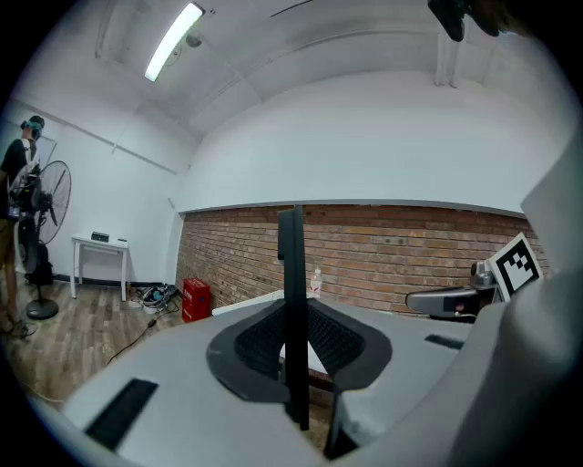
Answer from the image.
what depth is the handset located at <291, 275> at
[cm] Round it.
11
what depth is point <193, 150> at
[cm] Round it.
225
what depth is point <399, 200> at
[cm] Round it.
68
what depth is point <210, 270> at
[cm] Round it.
151
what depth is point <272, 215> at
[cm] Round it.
123
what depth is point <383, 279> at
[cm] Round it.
74
